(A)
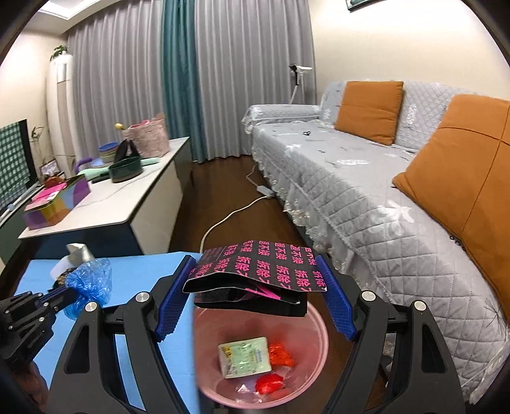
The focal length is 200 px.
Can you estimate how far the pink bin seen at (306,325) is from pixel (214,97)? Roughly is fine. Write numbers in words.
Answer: Two hundred fifteen centimetres.
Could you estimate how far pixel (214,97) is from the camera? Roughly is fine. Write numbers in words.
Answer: One hundred eighty-four centimetres.
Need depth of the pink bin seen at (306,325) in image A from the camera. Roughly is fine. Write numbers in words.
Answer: Thirty-two centimetres.
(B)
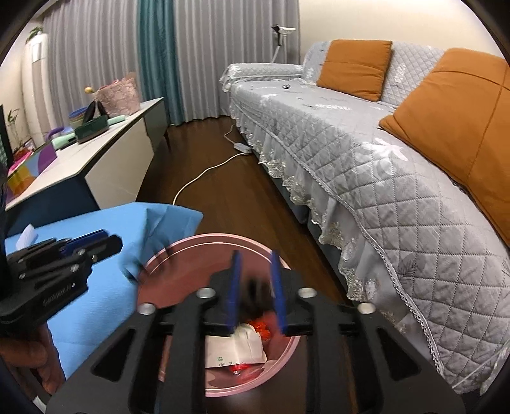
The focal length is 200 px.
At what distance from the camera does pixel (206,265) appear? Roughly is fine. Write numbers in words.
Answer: Thirty-four centimetres.
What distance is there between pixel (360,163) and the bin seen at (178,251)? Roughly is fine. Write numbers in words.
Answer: Thirty-four centimetres.
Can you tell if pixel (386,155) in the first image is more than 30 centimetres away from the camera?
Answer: Yes.
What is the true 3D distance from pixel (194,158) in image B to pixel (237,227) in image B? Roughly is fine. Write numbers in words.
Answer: Seventy centimetres.
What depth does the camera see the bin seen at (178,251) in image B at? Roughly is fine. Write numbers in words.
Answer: Thirty-one centimetres.
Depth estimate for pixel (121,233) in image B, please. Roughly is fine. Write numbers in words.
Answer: Twenty-eight centimetres.
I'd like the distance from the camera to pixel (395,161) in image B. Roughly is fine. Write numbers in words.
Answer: Twenty-three centimetres.
